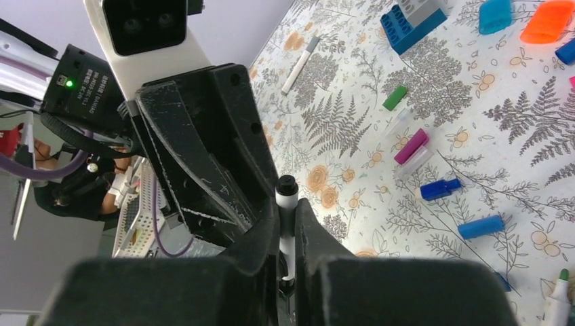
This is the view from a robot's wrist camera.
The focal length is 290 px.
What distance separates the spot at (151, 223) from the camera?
~84.9 centimeters.
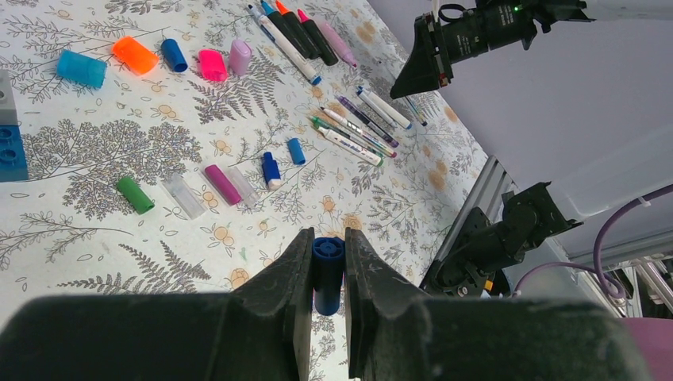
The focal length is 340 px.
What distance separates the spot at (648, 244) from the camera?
~64.7 centimeters.
